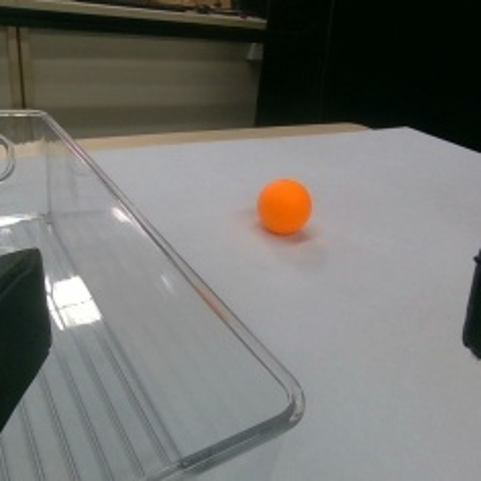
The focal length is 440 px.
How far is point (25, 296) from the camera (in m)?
0.078
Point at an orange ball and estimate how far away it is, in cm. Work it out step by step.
Position in the image: (286, 196)
Edge pixels: (257, 206), (310, 206)
Span in the image = 310 - 257 = 53 px
True span ≈ 3.8 cm
Distance = focal length * true span / span in the image = 440 * 3.8 / 53 = 31.5 cm
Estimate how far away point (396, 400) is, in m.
0.202
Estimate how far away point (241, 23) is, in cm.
147.5
